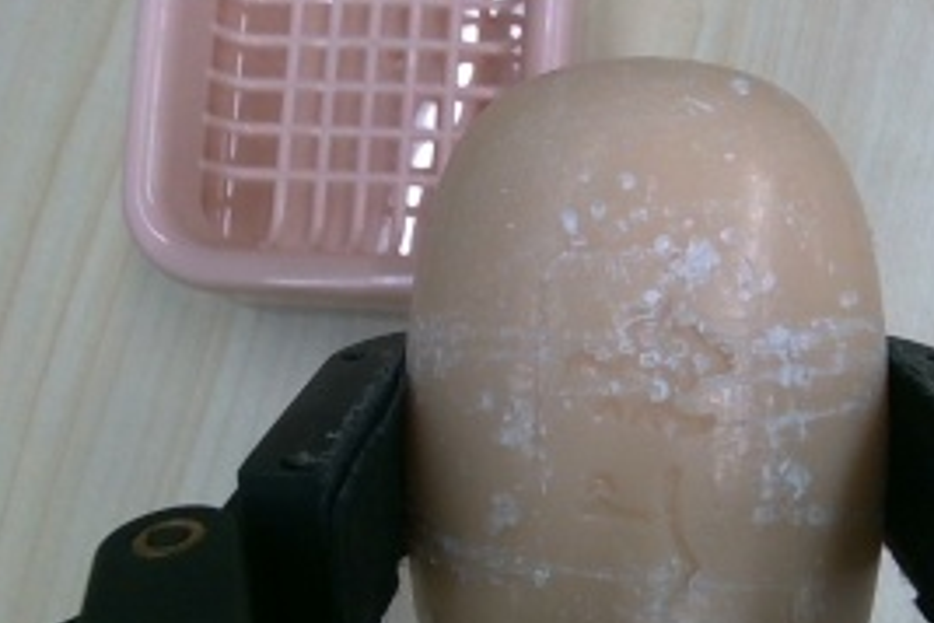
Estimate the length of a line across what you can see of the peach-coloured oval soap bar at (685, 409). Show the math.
Real size ≈ 5.1 cm
Opposite edges: (414, 409), (883, 409)
Size in pixels = 883 - 414 = 469 px
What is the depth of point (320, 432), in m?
0.07
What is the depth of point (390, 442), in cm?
8.1
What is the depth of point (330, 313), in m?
0.17
